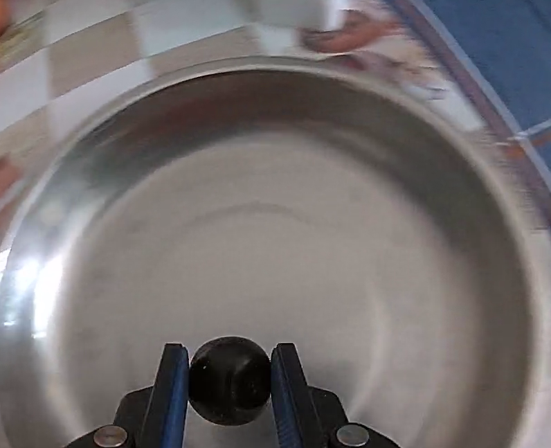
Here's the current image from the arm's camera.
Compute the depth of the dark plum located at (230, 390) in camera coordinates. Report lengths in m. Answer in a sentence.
The dark plum located at (230, 390) is at a depth of 0.108 meters.
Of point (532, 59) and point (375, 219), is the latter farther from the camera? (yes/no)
no
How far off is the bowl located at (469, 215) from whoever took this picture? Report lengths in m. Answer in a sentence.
From the viewpoint of this photo, the bowl located at (469, 215) is 0.162 meters away.
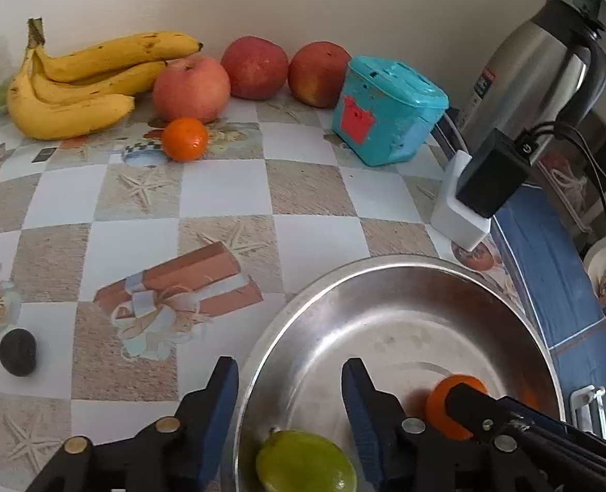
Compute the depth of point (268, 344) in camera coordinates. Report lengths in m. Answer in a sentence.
Point (268, 344) is at a depth of 0.141 meters.
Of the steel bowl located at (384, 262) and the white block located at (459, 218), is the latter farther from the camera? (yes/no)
yes
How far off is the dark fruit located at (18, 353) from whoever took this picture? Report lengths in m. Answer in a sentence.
From the viewpoint of this photo, the dark fruit located at (18, 353) is 0.113 meters away.
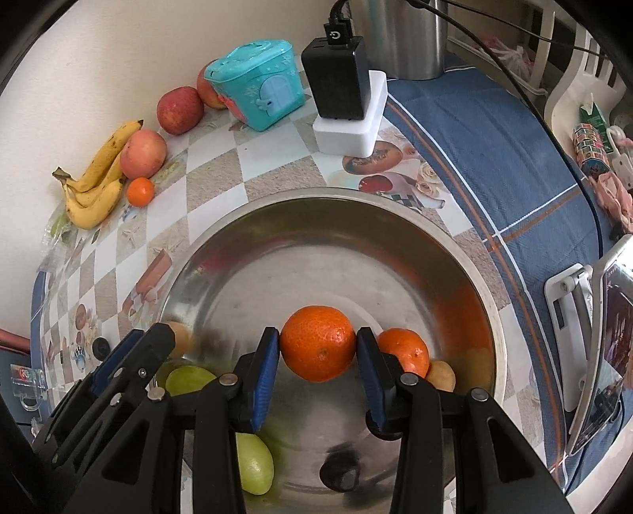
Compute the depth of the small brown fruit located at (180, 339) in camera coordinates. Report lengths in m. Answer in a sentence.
The small brown fruit located at (180, 339) is at a depth of 0.141 meters.
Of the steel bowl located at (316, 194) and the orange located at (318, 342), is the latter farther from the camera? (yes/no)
no
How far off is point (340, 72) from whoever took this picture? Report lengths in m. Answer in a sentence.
From the viewpoint of this photo, point (340, 72) is 0.120 meters away.
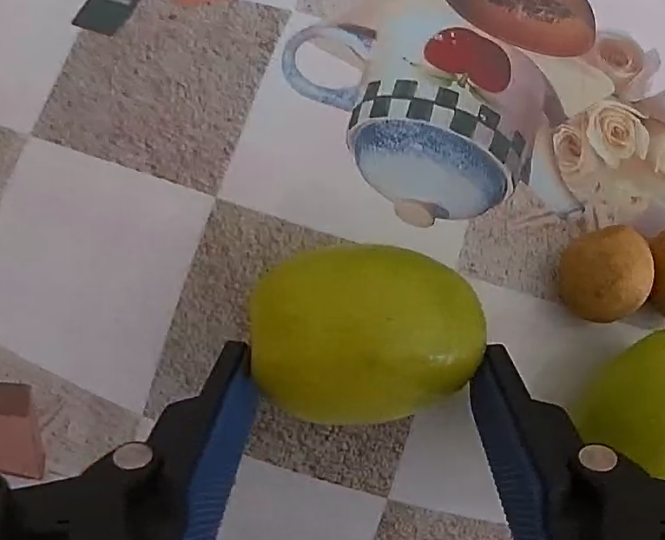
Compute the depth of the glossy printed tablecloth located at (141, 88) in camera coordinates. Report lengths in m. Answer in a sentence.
The glossy printed tablecloth located at (141, 88) is at a depth of 0.143 meters.
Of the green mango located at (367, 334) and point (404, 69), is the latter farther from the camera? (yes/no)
yes
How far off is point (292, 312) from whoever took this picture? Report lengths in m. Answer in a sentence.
From the viewpoint of this photo, point (292, 312) is 0.102 meters away.
